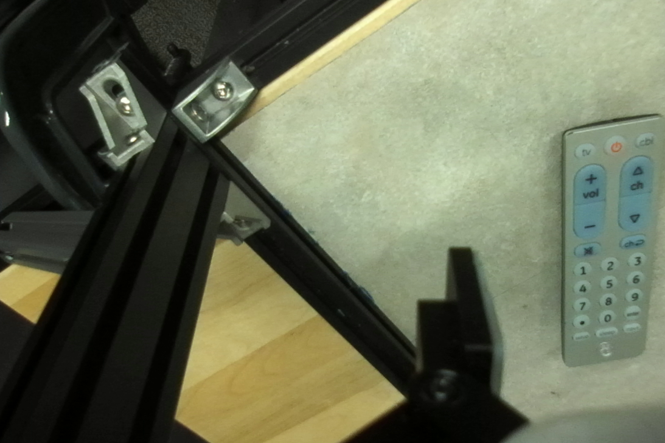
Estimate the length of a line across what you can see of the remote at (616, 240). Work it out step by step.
True size ~ 4.9 cm
Opposite edges: (563, 240), (654, 240)
Size in the image = 654 - 563 = 91 px
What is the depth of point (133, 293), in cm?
19.7
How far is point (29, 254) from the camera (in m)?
0.306
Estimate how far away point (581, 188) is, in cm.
31.6
